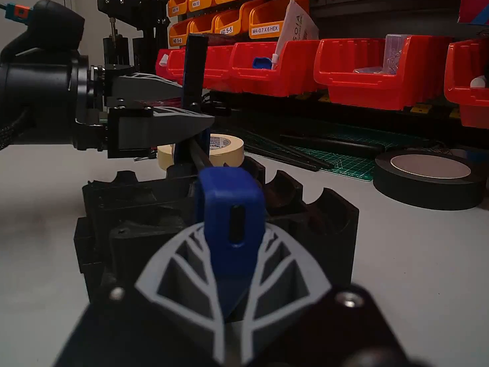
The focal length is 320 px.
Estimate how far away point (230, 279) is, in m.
0.118
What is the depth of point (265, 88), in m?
0.446
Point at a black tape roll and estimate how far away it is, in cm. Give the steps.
Pixel: (427, 180)
Endpoints: (374, 171), (484, 187)
Apparent size = sqrt((484 - 374)^2 + (187 - 171)^2) = 111 px
Physical size ≈ 10.4 cm
Depth = focal length * physical size / apparent size = 320 * 10.4 / 111 = 30.0 cm
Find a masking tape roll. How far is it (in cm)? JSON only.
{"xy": [226, 148], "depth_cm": 40.4}
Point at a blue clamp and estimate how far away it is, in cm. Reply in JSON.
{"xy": [232, 205], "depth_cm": 11.4}
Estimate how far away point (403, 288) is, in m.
0.183
